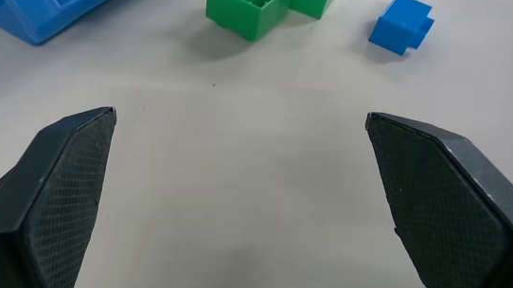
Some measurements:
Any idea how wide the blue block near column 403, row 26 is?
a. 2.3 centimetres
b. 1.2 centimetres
a
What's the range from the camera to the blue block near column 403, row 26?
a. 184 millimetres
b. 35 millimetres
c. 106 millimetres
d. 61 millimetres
a
